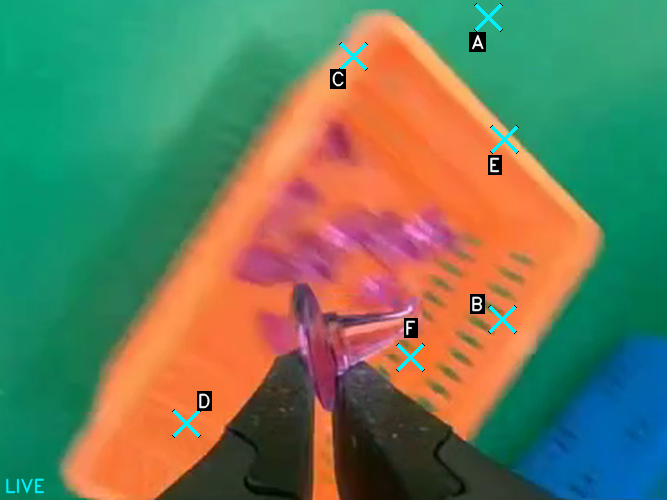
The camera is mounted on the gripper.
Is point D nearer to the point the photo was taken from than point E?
No
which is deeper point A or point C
Point A
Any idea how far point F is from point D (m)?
Around 0.090 metres
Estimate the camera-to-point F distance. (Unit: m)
Around 0.229 metres
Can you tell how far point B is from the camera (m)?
Around 0.212 metres
